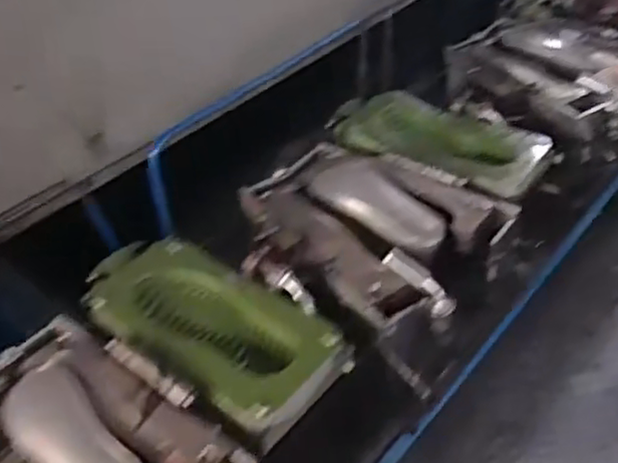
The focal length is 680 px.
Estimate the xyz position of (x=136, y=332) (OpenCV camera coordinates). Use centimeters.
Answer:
(-23.4, 13.7, 92.5)

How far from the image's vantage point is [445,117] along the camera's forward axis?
1.279 metres

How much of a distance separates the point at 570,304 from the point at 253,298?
1308 mm

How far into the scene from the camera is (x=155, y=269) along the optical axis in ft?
3.255

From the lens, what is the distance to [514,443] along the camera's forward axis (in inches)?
62.66

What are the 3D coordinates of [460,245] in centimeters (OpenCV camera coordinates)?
(23.6, 2.1, 104.4)

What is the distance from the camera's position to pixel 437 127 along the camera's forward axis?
1262 mm

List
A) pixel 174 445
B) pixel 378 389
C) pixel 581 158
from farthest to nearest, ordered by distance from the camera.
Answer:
pixel 581 158 → pixel 378 389 → pixel 174 445

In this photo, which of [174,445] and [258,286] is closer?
[174,445]

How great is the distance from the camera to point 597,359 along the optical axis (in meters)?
1.885

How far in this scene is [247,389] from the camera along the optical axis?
2.691 feet

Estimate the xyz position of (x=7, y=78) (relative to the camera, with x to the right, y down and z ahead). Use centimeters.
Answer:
(-65.1, -33.1, 146.3)

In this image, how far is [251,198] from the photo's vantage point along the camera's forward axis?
3.840ft

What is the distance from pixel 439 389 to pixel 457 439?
2.086ft

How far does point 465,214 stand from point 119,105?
1.005m

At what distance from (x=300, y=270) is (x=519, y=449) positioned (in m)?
0.870

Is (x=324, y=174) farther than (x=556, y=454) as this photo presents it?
No

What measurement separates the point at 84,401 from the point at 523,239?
2.508 ft

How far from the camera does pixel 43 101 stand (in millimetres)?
1518

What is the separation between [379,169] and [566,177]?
1.539 ft

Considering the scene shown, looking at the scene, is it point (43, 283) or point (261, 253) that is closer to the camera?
point (261, 253)

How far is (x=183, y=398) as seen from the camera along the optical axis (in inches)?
31.34

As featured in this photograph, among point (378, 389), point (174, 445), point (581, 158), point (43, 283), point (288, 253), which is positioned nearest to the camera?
point (174, 445)
